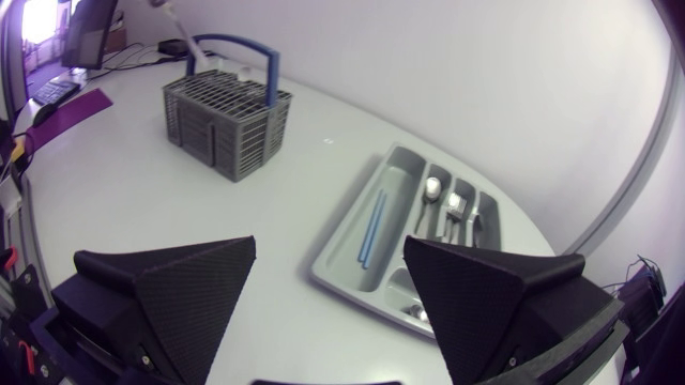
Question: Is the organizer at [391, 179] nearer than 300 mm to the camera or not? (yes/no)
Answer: no

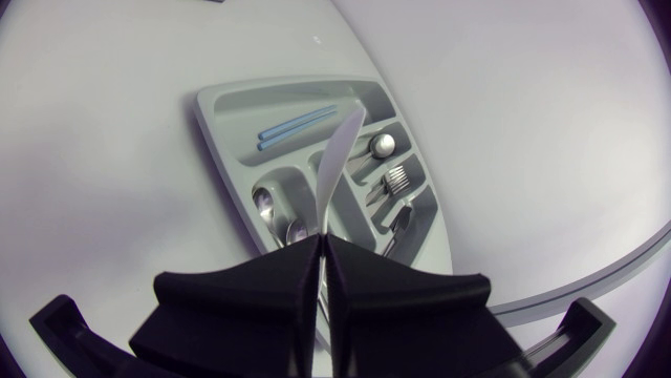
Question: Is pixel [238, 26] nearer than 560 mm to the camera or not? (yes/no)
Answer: yes

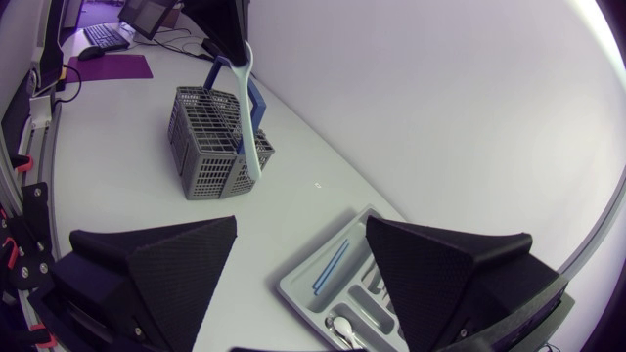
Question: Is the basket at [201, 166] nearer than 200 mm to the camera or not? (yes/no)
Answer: no

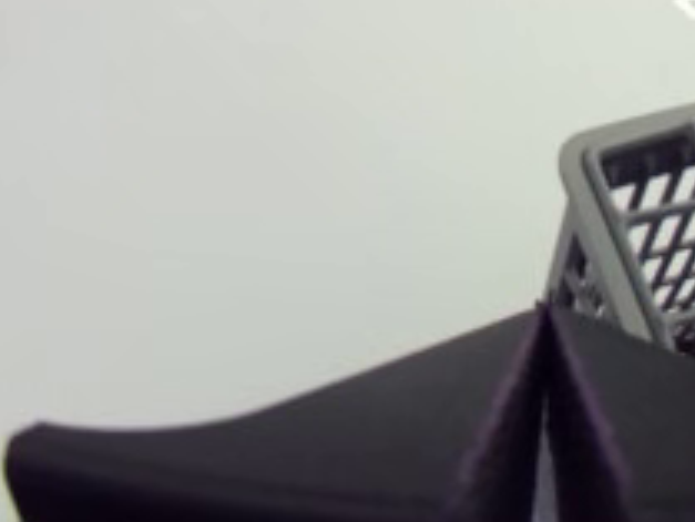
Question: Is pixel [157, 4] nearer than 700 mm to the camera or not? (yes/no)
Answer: yes

